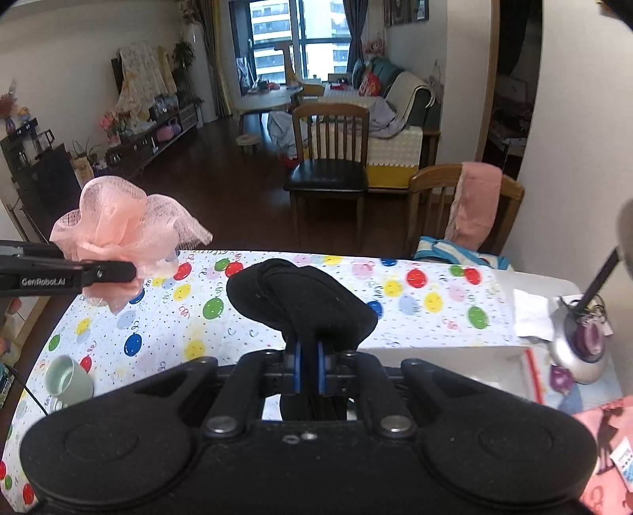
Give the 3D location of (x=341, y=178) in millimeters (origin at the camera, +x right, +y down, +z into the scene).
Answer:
(164, -495, 1518)

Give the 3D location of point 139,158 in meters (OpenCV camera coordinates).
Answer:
(-1.873, -1.227, 2.657)

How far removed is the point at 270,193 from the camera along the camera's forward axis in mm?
2259

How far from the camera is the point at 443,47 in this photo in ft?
4.205

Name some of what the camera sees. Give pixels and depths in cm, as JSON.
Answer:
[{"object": "black cloth", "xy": [305, 301], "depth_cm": 13.7}, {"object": "dotted tablecloth", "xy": [166, 317], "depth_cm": 52.3}]

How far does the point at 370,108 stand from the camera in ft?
5.566

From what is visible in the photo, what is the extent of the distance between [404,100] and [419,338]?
176.2 centimetres

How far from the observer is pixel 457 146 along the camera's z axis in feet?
5.526

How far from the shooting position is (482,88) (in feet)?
4.474

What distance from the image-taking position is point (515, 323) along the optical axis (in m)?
0.446

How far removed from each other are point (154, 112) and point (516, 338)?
404.5 centimetres

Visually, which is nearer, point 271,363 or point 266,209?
point 271,363

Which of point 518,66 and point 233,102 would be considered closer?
point 518,66

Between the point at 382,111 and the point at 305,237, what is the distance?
938mm

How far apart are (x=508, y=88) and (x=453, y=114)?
285.9 centimetres

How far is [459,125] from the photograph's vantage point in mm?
1580

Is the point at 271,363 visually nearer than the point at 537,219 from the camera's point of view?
Yes

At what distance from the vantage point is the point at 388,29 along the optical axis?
2672mm
